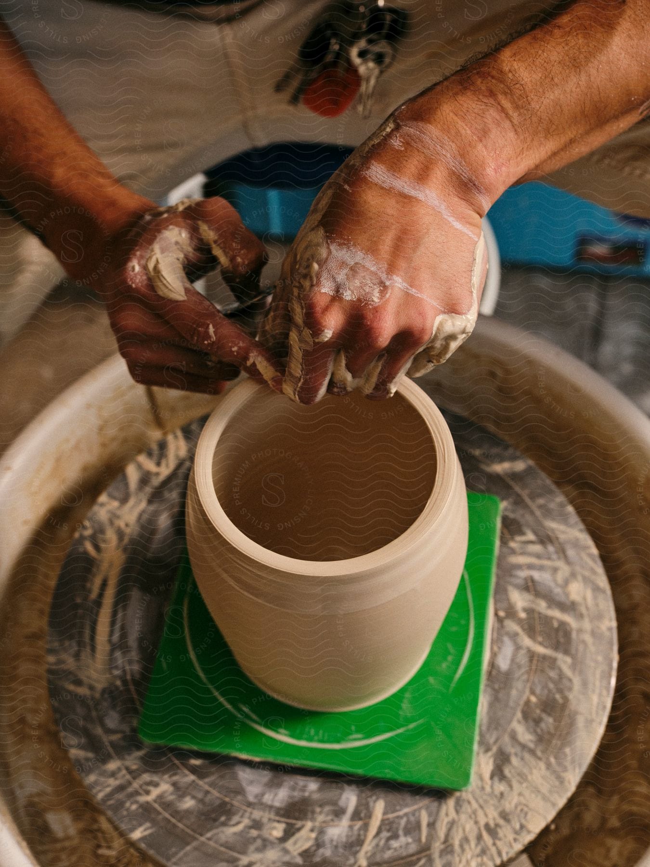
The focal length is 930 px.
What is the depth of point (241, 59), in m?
0.57
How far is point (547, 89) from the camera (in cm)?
43.9
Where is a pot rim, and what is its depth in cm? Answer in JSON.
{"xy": [327, 565], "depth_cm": 40.5}
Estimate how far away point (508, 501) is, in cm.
58.6
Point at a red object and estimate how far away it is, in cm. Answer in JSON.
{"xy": [332, 92], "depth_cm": 56.1}
